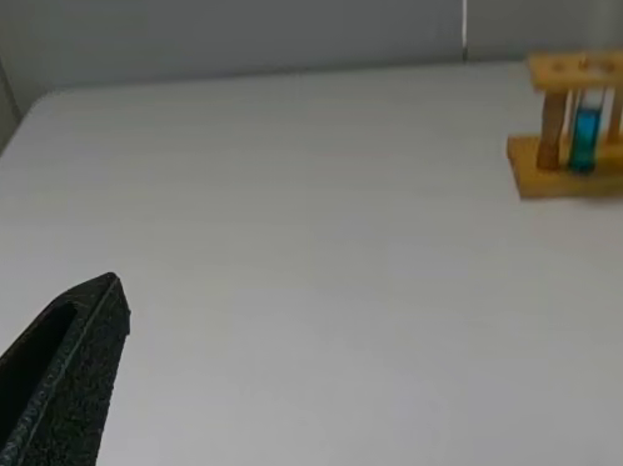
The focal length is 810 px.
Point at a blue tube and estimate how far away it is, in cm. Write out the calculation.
Position in the image: (584, 126)
Edges: (580, 173), (588, 106)
Span in the image = √((588 − 580)² + (173 − 106)²) = 67 px
Actual span ≈ 4.5 cm
Distance = focal length × actual span / span in the image = 810 × 4.5 / 67 = 54.4 cm
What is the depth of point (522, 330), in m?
0.448
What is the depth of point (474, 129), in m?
0.609
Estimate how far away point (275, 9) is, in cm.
68.5
